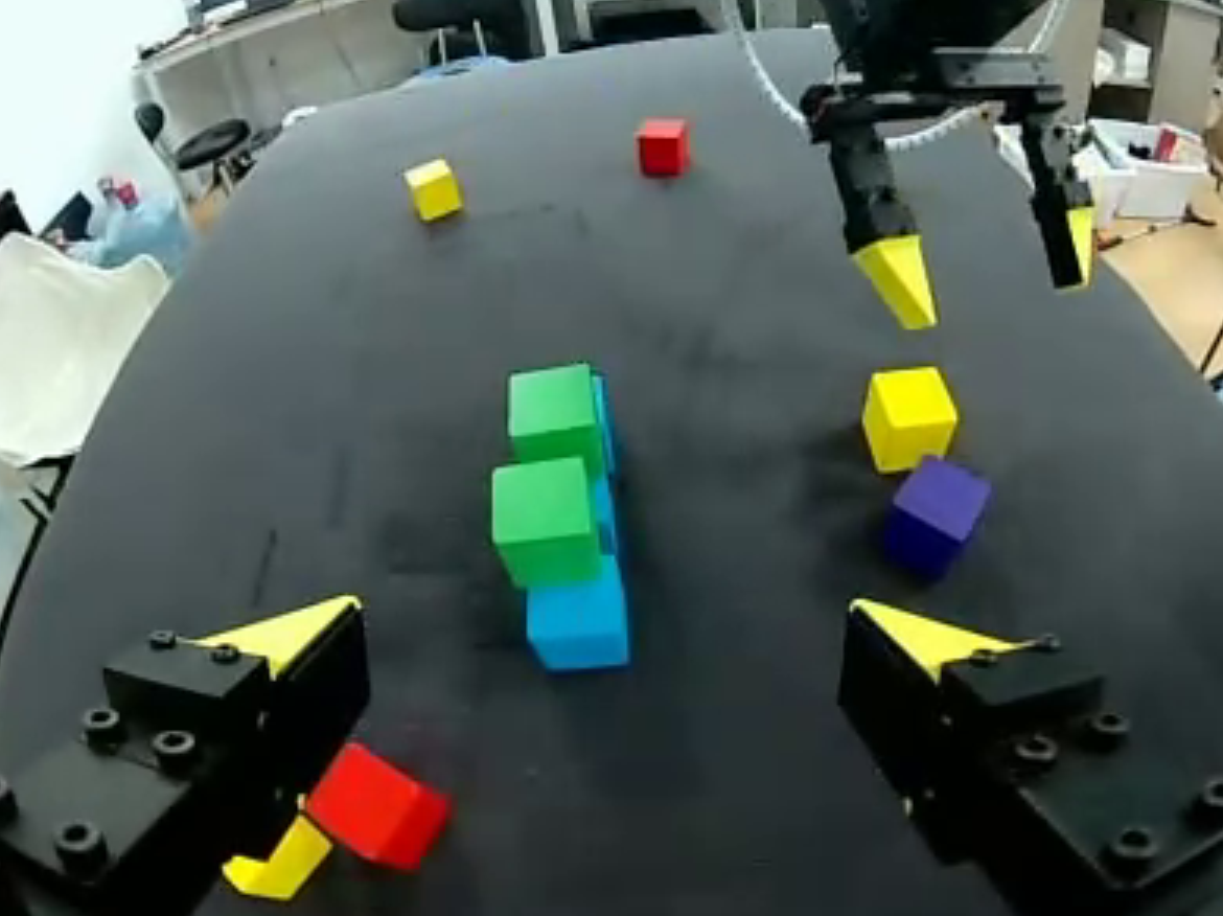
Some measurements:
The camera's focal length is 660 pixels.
Operator: How much is the width of the green cube seen at column 547, row 525? A rough figure will do. Use a full sentence.
Robot: Side to side, the width of the green cube seen at column 547, row 525 is about 32 millimetres.
Operator: Not the pixel distance, the real one: how far is the red cube seen at column 666, row 136 from the yellow cube seen at column 907, row 409? A rough figure will do. Use a full sentence.
Robot: Taking depth into account, the red cube seen at column 666, row 136 and the yellow cube seen at column 907, row 409 are 280 millimetres apart.
Operator: Kindly provide the distance between the purple cube seen at column 936, row 509 and the green cube seen at column 547, row 525. A rough figure will do. Use a full sentence.
Robot: From the purple cube seen at column 936, row 509 to the green cube seen at column 547, row 525 it is 137 millimetres.
Operator: Need the farther of the yellow cube seen at column 907, row 409 and the purple cube seen at column 936, row 509 from the camera. Use a full sentence.
Robot: For the yellow cube seen at column 907, row 409 versus the purple cube seen at column 936, row 509, the deeper object is the yellow cube.
Operator: Give me the range from the camera to the green cube seen at column 547, row 525. A rough figure will do. Use a full sentence.
Robot: The green cube seen at column 547, row 525 has a depth from the camera of 197 millimetres.
